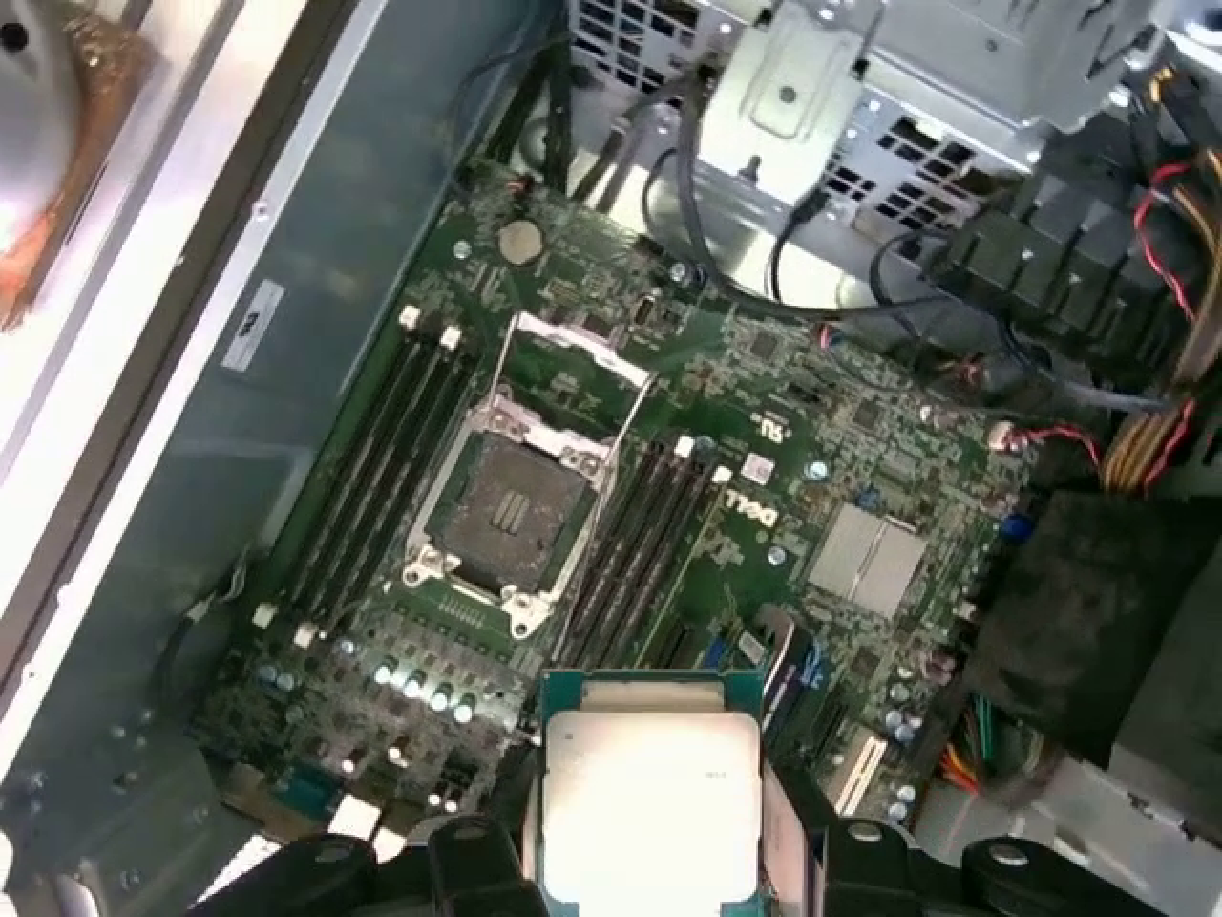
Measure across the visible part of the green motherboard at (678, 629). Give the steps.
Physical size: about 30.4 cm
Edge pixels: (325, 448), (901, 744)
Size in pixels = sqrt((901 - 325)^2 + (744 - 448)^2) = 648 px
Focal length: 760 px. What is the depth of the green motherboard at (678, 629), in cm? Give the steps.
Depth = focal length * physical size / size in pixels = 760 * 30.4 / 648 = 35.7 cm
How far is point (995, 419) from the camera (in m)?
0.362
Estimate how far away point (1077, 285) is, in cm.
28.5
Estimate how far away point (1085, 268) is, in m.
0.285
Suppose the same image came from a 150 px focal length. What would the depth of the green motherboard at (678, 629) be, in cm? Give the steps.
Depth = focal length * physical size / size in pixels = 150 * 30.4 / 648 = 7.0 cm
